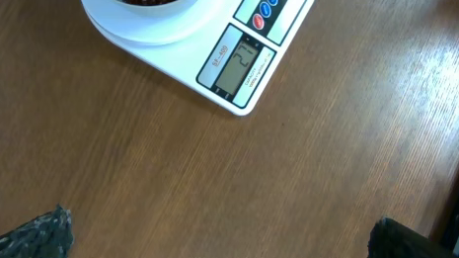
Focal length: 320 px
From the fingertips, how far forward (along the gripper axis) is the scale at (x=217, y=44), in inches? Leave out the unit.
9.5
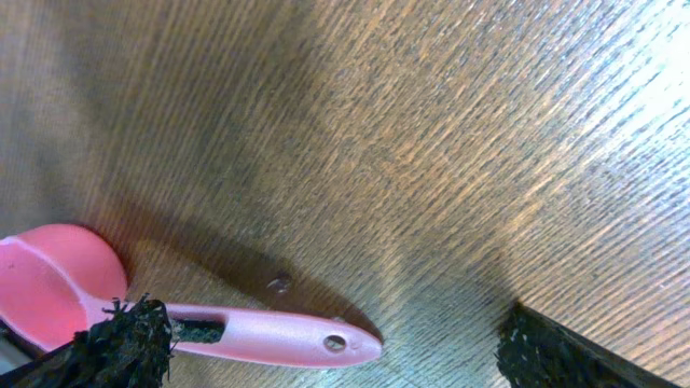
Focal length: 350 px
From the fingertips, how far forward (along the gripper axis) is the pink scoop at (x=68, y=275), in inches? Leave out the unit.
0.8
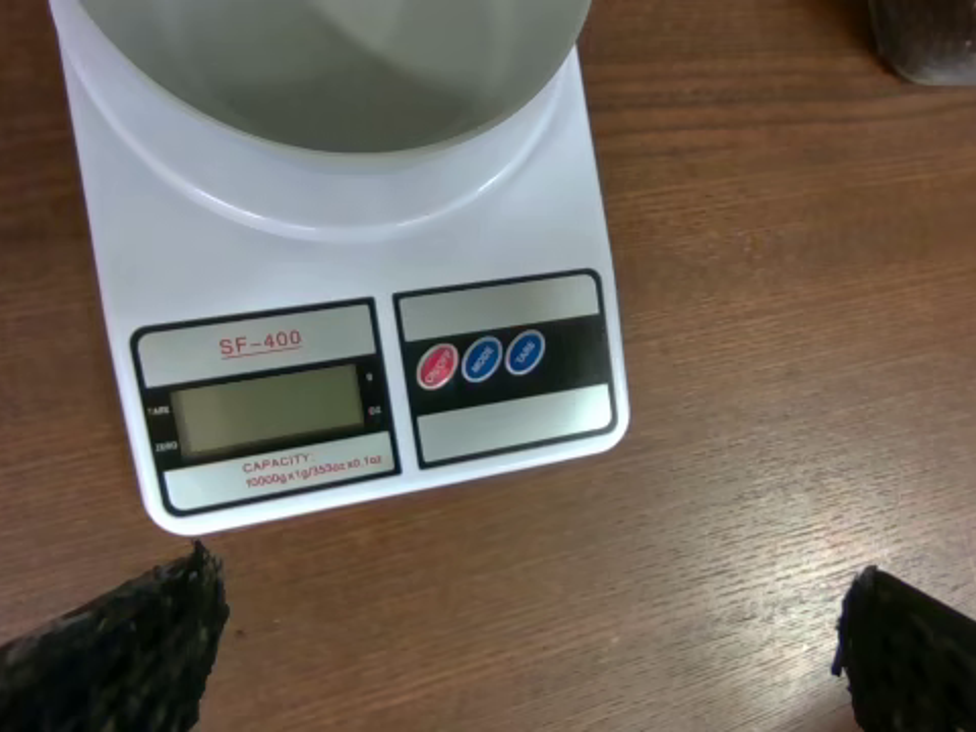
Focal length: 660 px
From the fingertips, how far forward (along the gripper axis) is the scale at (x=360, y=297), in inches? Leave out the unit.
4.7
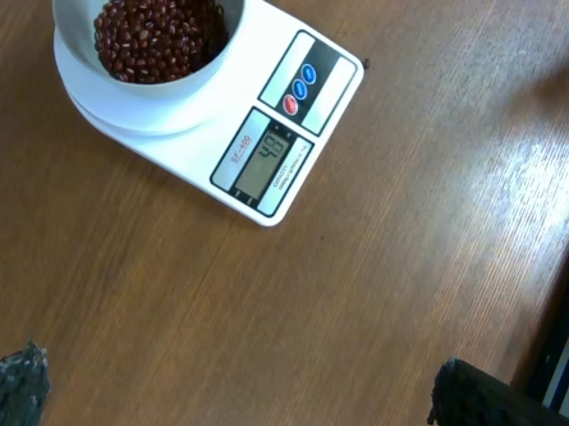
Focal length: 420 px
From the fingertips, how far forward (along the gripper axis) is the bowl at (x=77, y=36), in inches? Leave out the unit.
9.1
